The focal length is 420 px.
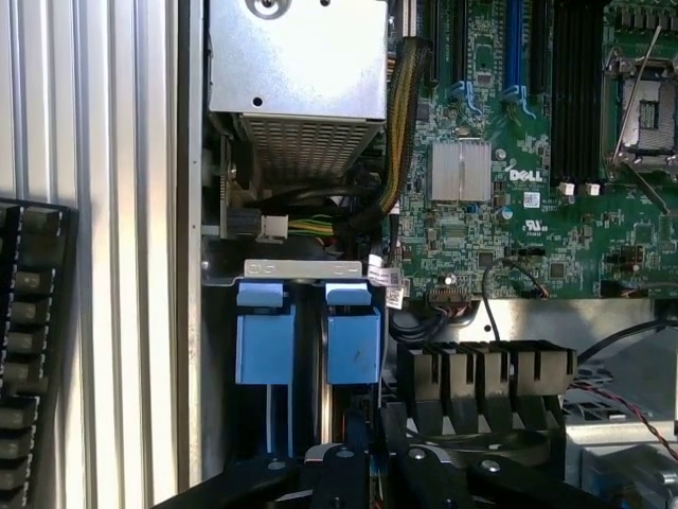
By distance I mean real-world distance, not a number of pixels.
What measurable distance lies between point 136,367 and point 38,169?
155 millimetres

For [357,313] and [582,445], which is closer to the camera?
[357,313]

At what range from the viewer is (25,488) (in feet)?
0.876

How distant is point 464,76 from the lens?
0.292 m

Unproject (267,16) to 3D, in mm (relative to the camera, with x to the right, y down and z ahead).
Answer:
(-24, -84, 142)

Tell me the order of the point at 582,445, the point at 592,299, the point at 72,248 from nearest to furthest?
the point at 582,445, the point at 72,248, the point at 592,299

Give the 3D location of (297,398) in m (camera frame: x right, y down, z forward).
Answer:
(-0.019, 0.064, 0.192)

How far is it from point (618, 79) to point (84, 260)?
418 mm

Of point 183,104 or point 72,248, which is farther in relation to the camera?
point 72,248

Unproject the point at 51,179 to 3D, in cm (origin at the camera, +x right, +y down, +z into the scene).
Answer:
(-20.1, -5.6, 29.0)

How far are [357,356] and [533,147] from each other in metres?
0.235

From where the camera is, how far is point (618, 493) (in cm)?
20.3

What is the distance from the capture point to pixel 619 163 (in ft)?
1.017

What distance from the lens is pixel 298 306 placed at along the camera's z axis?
0.560ft

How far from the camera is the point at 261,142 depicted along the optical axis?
0.181 metres

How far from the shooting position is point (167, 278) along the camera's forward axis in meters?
0.303

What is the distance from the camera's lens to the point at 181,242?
13.9 centimetres

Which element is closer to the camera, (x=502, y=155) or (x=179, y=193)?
(x=179, y=193)

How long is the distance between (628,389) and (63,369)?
1.274 ft

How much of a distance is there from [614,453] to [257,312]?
0.638ft

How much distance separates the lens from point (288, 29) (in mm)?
143

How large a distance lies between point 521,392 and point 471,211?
12.9 centimetres

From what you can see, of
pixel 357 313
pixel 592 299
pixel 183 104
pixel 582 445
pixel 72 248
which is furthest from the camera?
pixel 592 299
